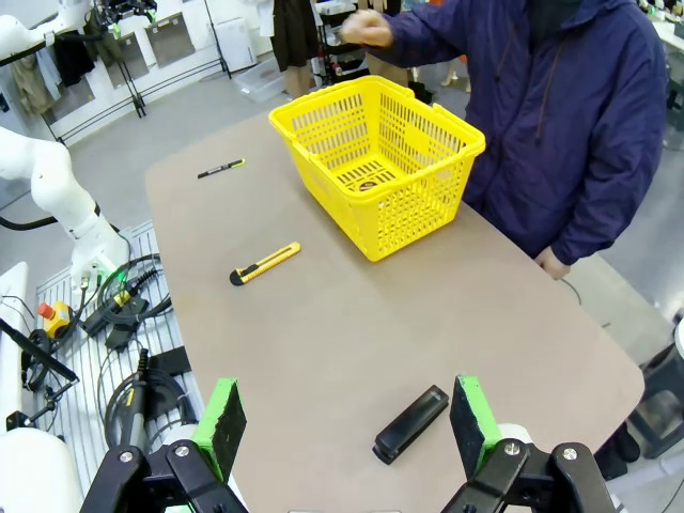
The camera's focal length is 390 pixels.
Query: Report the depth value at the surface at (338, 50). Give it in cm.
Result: Close to 285.1 centimeters.
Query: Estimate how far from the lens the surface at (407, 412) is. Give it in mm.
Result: Close to 470 millimeters.
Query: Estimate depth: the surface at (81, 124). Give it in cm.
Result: Maybe 340.9 centimeters.
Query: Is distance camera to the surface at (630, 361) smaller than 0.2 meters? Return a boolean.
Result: False
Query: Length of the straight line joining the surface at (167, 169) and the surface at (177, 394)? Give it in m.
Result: 0.640 meters
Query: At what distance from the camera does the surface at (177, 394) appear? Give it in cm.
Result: The surface at (177, 394) sits about 70.3 centimeters away.
